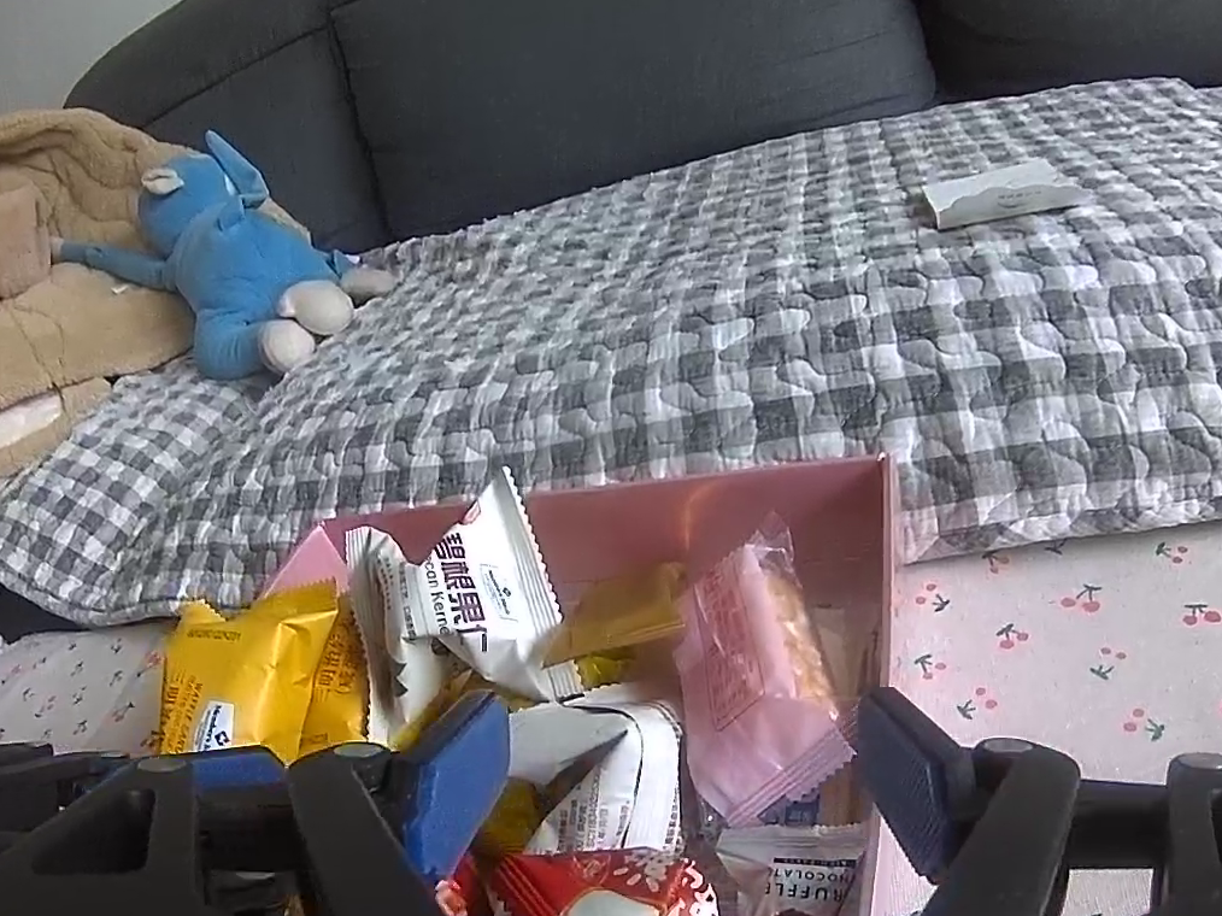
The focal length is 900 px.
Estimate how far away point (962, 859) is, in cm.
7.3
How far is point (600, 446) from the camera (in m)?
0.379
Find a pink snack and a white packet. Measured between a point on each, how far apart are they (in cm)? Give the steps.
Pink snack: at (759, 704), depth ~ 21.7 cm
White packet: at (479, 596), depth ~ 26.9 cm
Gap in the image plane ~ 8.4 cm
Depth gap = 26.9 - 21.7 = 5.2 cm
Distance = sqrt(gap in the image plane**2 + depth gap**2) = sqrt(8.4**2 + 5.2**2) = 9.9 cm
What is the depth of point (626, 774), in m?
0.216
